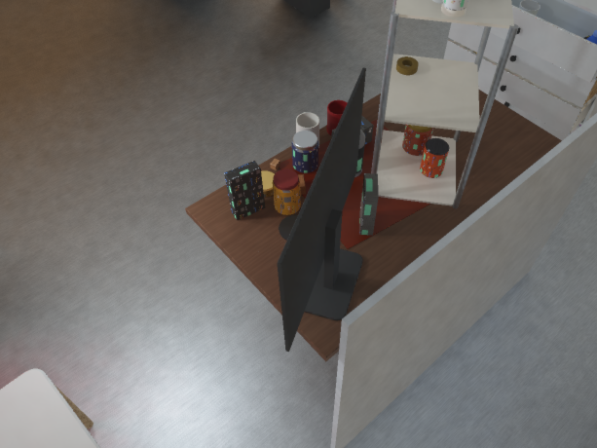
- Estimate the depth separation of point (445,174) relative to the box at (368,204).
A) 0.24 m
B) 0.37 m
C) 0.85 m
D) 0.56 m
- A
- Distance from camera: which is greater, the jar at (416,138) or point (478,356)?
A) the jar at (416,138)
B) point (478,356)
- B
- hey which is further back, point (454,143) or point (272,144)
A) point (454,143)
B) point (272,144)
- B
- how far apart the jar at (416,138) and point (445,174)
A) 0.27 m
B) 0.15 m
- B
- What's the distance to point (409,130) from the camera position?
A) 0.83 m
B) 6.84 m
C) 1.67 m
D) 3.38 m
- C
